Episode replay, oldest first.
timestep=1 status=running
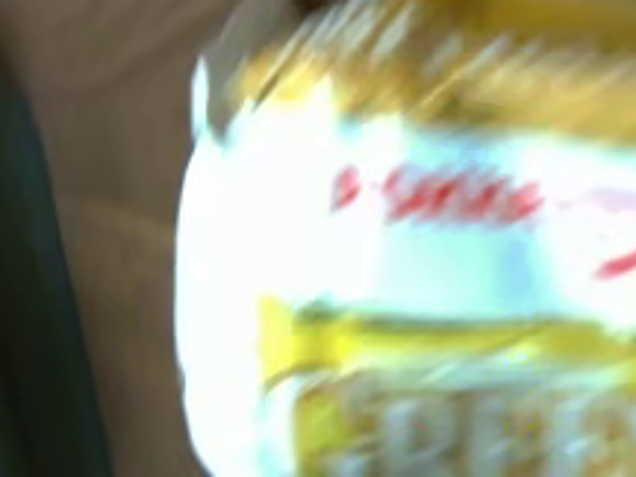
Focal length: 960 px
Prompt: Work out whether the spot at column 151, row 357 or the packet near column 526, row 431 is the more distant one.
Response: The spot at column 151, row 357.

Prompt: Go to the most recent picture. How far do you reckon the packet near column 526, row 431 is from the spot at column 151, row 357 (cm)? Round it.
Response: 25cm.

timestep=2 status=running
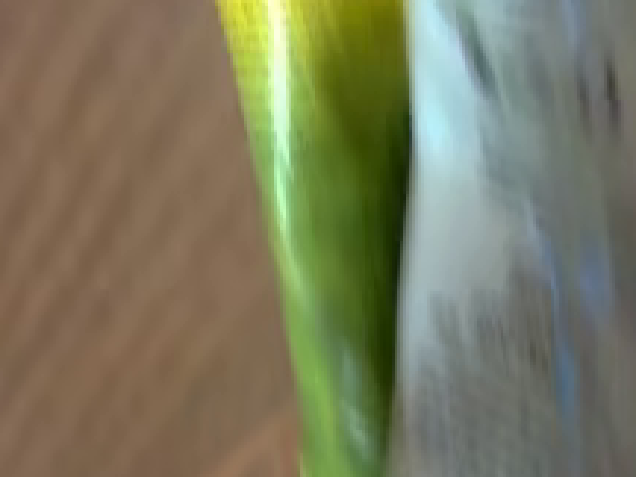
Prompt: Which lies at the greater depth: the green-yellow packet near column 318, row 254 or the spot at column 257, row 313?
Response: The spot at column 257, row 313.

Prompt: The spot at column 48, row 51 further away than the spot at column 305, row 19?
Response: Yes.

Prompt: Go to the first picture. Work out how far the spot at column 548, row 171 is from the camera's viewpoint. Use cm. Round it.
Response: 9cm.

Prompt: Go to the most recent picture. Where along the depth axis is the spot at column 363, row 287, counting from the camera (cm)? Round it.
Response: 14cm.

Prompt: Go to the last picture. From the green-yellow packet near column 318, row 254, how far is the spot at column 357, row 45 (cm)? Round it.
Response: 3cm.

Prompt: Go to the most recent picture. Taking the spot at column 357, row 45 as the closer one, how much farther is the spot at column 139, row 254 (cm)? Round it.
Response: 10cm.

